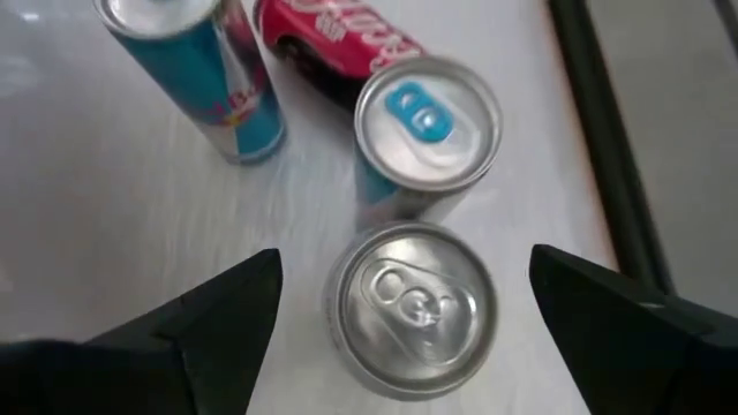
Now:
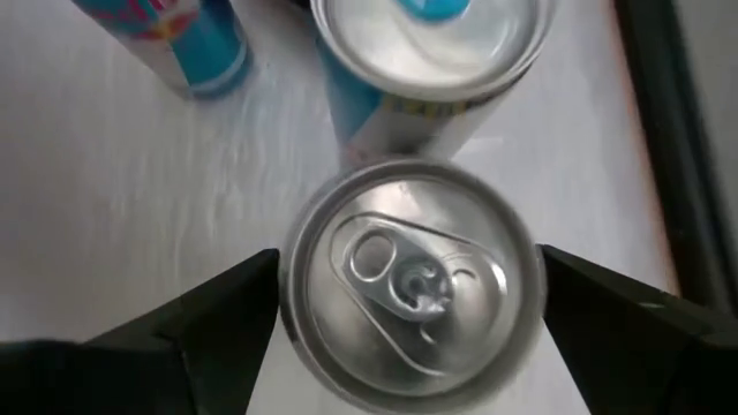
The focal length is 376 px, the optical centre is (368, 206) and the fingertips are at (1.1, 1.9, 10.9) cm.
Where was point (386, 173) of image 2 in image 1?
[398, 233]
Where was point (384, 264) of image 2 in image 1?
[397, 292]
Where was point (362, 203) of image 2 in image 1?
[382, 252]
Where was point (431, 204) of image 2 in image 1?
[427, 253]
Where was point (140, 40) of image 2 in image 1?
[213, 126]
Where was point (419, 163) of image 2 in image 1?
[419, 227]
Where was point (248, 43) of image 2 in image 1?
[285, 123]
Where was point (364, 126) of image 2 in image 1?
[381, 201]
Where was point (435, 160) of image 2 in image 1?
[430, 225]
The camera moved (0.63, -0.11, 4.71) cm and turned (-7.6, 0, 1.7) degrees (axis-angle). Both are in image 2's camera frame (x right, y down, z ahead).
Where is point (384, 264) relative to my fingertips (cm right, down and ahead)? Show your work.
In image 1: (397, 292)
Lens distortion: small
With the camera's turn undone = (397, 292) rotated by (7.6, 0, -1.7) degrees = (398, 240)
Disparity in y = 240 - 264 = -24 px
Pixels from centre = 240 - 206 = 34 px
Depth = (focal length · move down - pixels from centre · move ahead) / disparity = (376 · (-0.11) - 34 · 4.71) / (-24) = (-41.36 - 160.14) / (-24) = -201.5 / (-24) = 8.4 cm
Right of the camera = (x - centre x) · depth / focal length = (384 - 368) · 8.4 / 376 = 0.4 cm
Down from the camera = (y - centre y) · depth / focal length = (264 - 206) · 8.4 / 376 = 1.3 cm
Offset = (right, down, depth) - fingertips = (0.4, 1.3, 8.4) - (1.1, 1.9, 10.9) = (-0.7, -0.6, -2.5) cm
Would closing now pinch that exact spot? maybe
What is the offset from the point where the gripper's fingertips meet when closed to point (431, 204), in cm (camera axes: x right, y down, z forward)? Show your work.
In image 1: (427, 253)
Lens distortion: small
With the camera's turn undone = (427, 253) rotated by (7.6, 0, -1.7) degrees = (427, 201)
Disparity in x = 427 - 431 = -4 px, too small to triangulate
Estimated depth ≈ 9.1 cm
Right of the camera = (x - centre x) · depth / focal length = (431 - 368) · 9.1 / 376 = 1.5 cm
Down from the camera = (y - centre y) · depth / focal length = (204 - 206) · 9.1 / 376 = 0.0 cm
Offset = (right, down, depth) - fingertips = (1.5, 0.0, 9.1) - (1.1, 1.9, 10.9) = (0.4, -1.9, -1.8) cm
Would closing now pinch that exact spot? no
